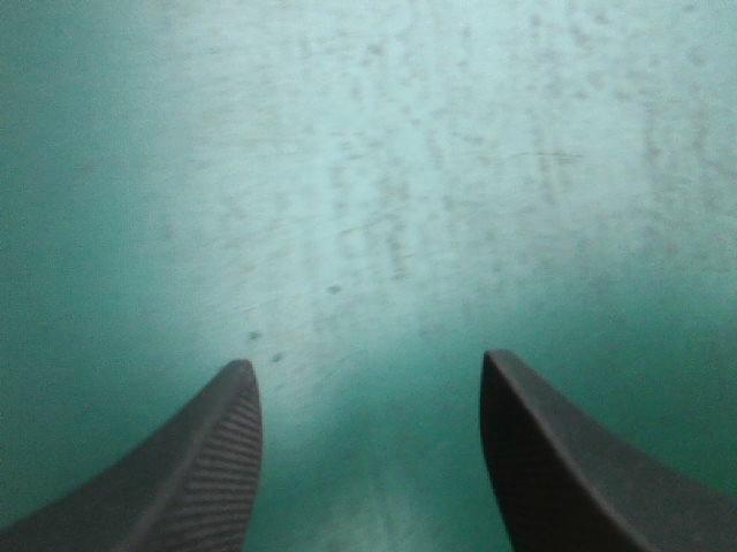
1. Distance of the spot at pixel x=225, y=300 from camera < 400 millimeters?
yes
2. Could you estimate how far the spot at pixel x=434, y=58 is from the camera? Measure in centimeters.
approximately 22.8 centimeters
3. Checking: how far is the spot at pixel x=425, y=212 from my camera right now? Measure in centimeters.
approximately 21.1 centimeters
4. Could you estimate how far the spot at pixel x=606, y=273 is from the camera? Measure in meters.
approximately 0.223 meters
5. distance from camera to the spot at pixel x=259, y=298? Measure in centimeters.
approximately 18.9 centimeters
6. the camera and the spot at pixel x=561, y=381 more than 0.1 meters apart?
yes
